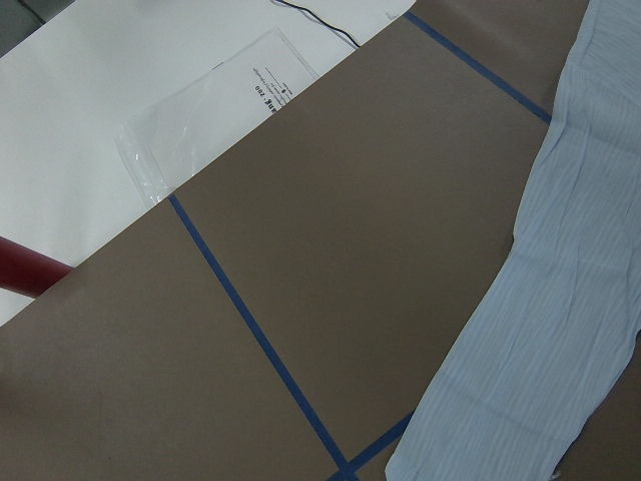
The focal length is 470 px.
* **distance from camera to the spot at (485,198):** 19.9 inches.
* **depth of the spot at (113,380):** 21.2 inches.
* **measured depth of the spot at (55,179):** 32.7 inches.
* **the spot at (146,186)–the spot at (94,278) distance:** 8.6 inches.
* **line length the spot at (113,380) to the spot at (55,179):** 18.2 inches.
* **Euclidean the spot at (232,228)–the spot at (485,198):** 11.7 inches.
